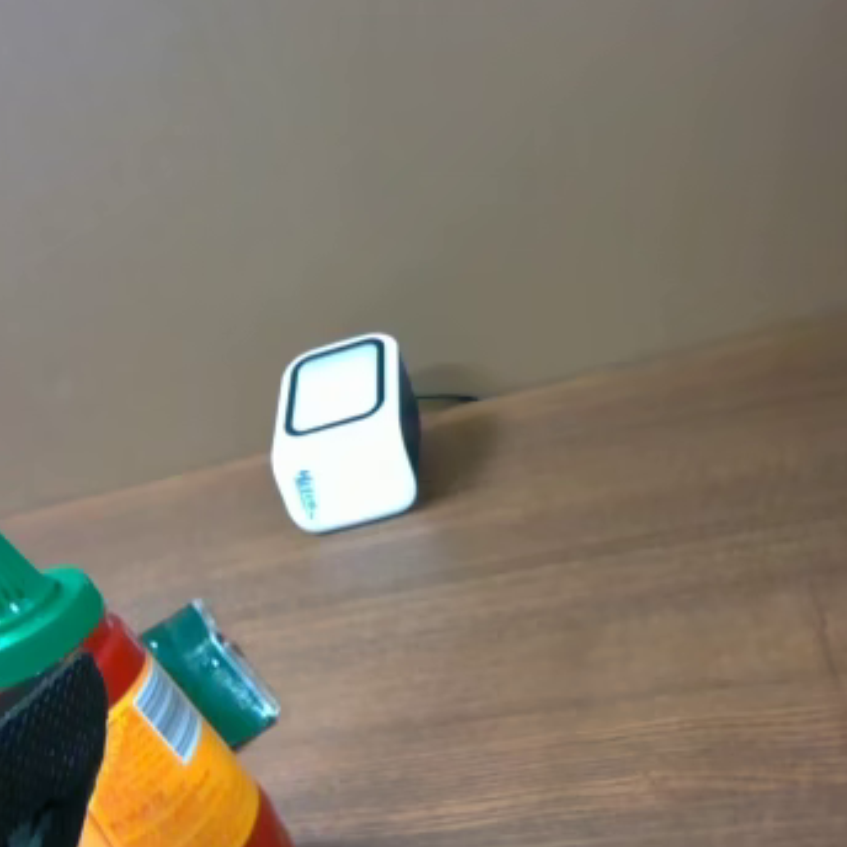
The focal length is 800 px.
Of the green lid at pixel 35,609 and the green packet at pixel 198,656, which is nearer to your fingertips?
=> The green lid
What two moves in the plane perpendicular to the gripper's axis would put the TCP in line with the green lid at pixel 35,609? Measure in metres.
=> Left: 0.126 m and down: 0.070 m
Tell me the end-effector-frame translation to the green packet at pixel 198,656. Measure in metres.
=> Left: 0.161 m, down: 0.233 m and forward: 0.267 m
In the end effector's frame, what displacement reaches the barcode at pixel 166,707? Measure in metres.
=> Left: 0.103 m, down: 0.119 m and forward: 0.116 m
